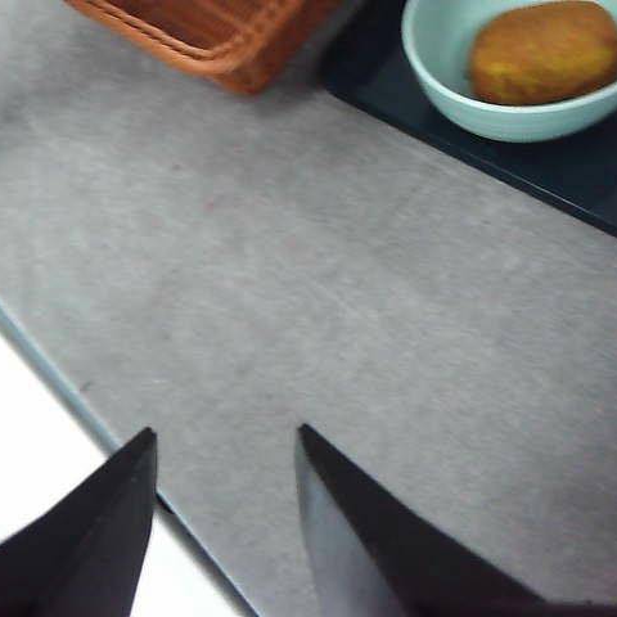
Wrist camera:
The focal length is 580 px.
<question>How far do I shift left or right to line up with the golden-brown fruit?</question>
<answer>Right by 15.4 cm.</answer>
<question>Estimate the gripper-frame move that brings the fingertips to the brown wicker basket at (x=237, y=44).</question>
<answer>Right by 0.7 cm, up by 9.1 cm, forward by 25.2 cm.</answer>
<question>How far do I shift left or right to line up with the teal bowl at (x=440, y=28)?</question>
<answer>Right by 11.6 cm.</answer>
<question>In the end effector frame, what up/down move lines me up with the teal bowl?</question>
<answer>Up by 9.8 cm.</answer>
